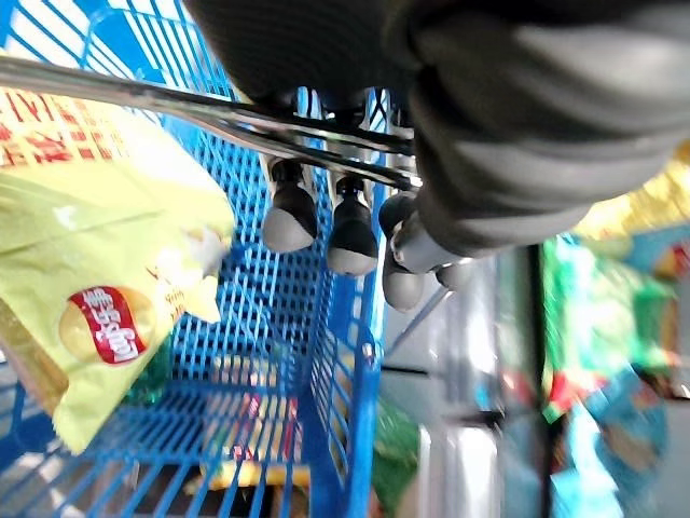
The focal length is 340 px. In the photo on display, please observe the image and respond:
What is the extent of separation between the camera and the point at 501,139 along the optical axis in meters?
0.05

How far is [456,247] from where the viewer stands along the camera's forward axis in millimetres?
82

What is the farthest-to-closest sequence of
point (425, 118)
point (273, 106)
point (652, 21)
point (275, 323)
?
point (275, 323) > point (273, 106) > point (425, 118) > point (652, 21)

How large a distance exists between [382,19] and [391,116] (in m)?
0.06

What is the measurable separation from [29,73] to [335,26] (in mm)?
96

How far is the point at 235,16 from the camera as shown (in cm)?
6.1

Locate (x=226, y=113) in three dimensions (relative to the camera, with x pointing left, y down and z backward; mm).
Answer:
(38, -49, -101)

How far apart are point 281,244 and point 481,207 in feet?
0.24

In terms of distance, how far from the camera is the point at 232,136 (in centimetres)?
10.8

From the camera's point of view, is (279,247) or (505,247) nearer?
(505,247)

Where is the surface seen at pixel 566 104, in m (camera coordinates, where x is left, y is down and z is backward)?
(-0.029, -0.023, -0.046)

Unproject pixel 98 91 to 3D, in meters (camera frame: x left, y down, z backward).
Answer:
(0.075, -0.055, -0.099)

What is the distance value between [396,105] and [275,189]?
0.05 meters

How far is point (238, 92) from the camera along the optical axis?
0.292ft

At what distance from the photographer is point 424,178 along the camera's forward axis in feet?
0.24

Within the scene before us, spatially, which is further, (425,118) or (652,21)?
(425,118)

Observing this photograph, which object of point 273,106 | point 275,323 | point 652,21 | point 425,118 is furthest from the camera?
point 275,323

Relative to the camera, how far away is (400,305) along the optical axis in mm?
129

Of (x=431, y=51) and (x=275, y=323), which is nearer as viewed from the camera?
(x=431, y=51)

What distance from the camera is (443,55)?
52 millimetres

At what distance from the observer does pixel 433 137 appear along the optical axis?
6.1cm

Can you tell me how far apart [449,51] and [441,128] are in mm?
11

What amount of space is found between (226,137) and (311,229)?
0.04m
